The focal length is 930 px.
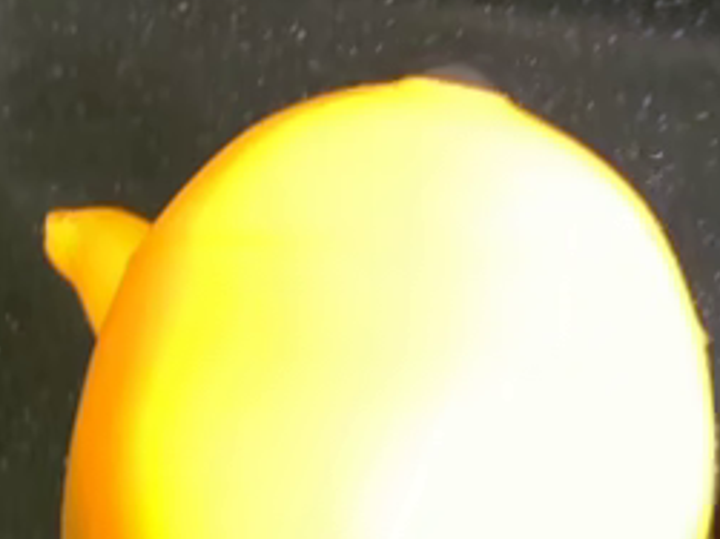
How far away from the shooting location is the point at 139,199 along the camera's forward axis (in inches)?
8.44

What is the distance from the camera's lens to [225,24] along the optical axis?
0.751 ft

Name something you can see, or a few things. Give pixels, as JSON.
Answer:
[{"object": "orange toy", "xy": [385, 408]}]

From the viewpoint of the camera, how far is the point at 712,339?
21.8 cm

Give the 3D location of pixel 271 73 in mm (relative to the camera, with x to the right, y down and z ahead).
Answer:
(-22, -49, 226)

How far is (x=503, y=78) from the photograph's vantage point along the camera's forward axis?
23.2 centimetres

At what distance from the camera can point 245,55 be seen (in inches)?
8.93

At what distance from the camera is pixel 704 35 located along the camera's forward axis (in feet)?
0.788

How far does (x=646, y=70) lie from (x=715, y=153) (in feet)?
0.084

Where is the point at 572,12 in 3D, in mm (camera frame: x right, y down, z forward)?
(53, -65, 239)

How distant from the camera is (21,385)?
0.200 metres

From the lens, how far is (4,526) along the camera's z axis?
19.2cm
